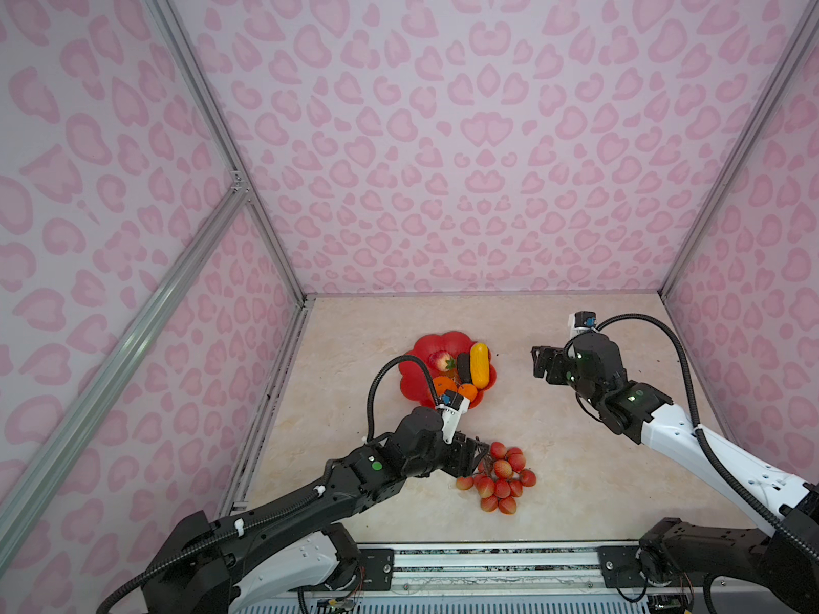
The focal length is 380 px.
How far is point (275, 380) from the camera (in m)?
1.080
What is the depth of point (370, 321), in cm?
117.1
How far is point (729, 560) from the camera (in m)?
0.517
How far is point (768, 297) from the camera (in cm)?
86.9
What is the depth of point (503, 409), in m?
0.976
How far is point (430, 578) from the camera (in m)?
0.739
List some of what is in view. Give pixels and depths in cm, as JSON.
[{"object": "left aluminium frame post", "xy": [240, 175], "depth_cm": 92.2}]
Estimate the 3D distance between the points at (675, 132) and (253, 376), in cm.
121.9
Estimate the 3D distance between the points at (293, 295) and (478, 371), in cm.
67.6
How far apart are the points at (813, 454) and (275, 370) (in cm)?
129.6
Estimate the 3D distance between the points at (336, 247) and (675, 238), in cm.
99.7
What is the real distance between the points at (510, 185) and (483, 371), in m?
0.484
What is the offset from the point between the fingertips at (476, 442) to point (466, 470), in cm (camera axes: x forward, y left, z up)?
-9.1, 2.2, -2.3
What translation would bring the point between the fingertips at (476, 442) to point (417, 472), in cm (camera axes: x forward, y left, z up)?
-14.0, 10.5, -0.7
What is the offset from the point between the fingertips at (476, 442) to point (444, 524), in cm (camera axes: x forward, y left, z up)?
2.0, 6.7, -17.9
